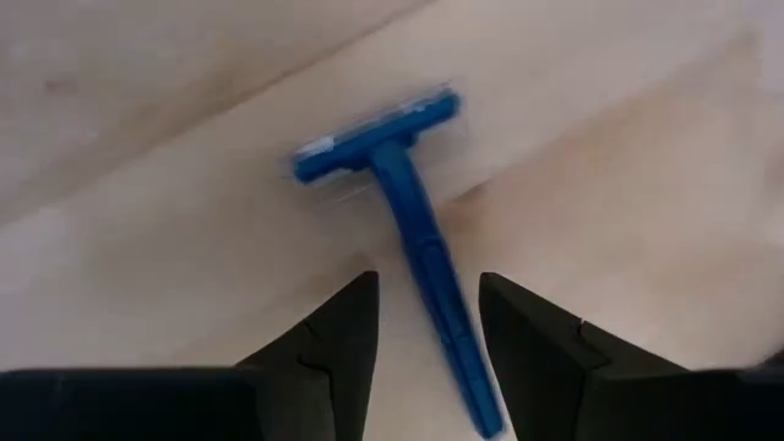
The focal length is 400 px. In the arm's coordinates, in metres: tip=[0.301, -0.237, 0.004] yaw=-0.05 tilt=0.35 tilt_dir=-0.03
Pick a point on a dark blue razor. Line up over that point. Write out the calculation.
Dark blue razor: at (371, 146)
Spot straight below the gripper: (432, 293)
Gap right in the picture ≈ -0.015 m
Gap up in the picture ≈ 0.040 m
Picture right, in the arm's axes = (cos(yaw), sin(yaw)) = (cos(-0.05), sin(-0.05)) = (0.999, -0.050)
Picture up, in the arm's axes = (-sin(yaw), cos(yaw)) = (0.050, 0.999)
Move = gap right × picture right + gap up × picture up = -0.015 × (0.999, -0.050) + 0.040 × (0.050, 0.999) = (-0.013, 0.041) m
Target = tip + move = (0.301, -0.237) + (-0.013, 0.041) = (0.288, -0.196) m
Distance to move = √((-0.013)² + 0.041²) = 0.043 m
Already lined up (within 0.02 m)? 0.043 ≥ 0.02, so no
